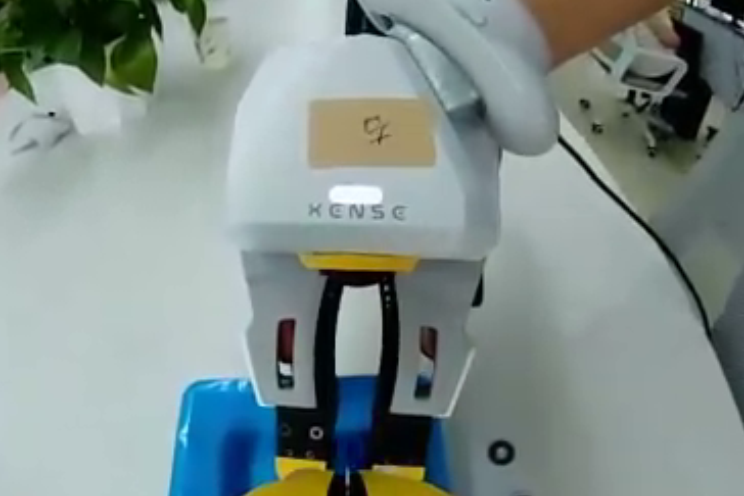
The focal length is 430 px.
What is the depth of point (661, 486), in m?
0.184
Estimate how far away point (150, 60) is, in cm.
41.2
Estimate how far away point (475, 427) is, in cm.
22.9
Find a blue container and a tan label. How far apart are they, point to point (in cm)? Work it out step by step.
Blue container: at (223, 429), depth ≈ 22.0 cm
Tan label: at (350, 131), depth ≈ 8.3 cm
Offset across the image ≈ 13.2 cm
Depth offset = 22.0 - 8.3 = 13.7 cm
Straight-line distance = sqrt(offset across the image^2 + depth offset^2) = sqrt(13.2^2 + 13.7^2) = 19.0 cm
